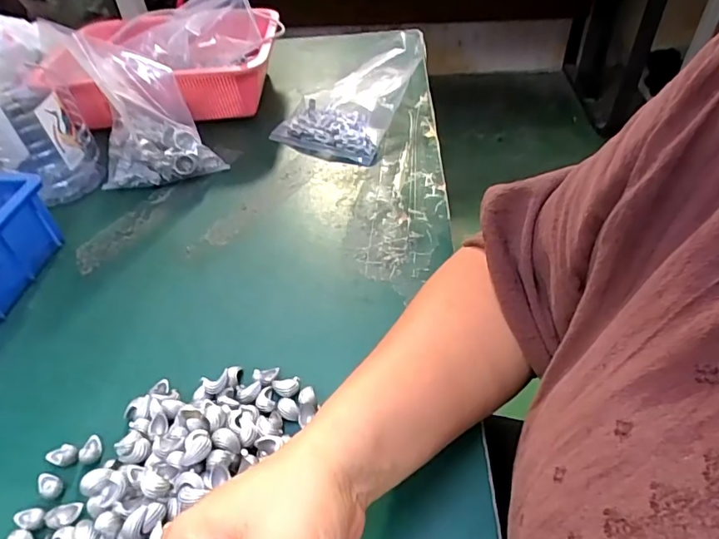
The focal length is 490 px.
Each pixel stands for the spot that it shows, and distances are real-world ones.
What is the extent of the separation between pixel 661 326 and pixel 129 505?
0.295 meters

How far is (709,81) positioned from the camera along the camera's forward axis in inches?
7.41

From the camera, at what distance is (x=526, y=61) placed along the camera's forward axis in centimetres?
238.3

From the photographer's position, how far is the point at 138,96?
1.729ft

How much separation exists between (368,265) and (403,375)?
18.8 cm

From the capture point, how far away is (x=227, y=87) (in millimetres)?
588

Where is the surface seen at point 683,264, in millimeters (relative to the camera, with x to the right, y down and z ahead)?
(120, -2, 183)

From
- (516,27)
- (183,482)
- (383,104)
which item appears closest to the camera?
(183,482)

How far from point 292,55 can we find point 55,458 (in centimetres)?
62.2

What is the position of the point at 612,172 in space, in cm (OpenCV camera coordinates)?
(11.5, -4.4, 22.5)

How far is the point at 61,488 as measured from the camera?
312 millimetres

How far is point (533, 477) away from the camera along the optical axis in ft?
0.703

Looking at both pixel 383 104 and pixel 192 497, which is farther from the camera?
pixel 383 104

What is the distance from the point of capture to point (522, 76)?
2299 mm

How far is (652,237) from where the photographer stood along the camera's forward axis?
8.16 inches

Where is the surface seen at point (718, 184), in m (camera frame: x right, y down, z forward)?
(0.133, -0.032, 0.183)

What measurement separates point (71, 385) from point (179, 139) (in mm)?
287

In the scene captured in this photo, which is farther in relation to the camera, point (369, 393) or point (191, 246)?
point (191, 246)

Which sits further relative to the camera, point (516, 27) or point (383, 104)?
point (516, 27)

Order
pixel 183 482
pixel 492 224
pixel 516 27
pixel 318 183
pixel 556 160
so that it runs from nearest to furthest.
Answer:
pixel 183 482 < pixel 492 224 < pixel 318 183 < pixel 556 160 < pixel 516 27

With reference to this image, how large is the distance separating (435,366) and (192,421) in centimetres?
15.9

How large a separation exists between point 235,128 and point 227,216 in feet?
0.600

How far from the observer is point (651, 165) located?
0.202m
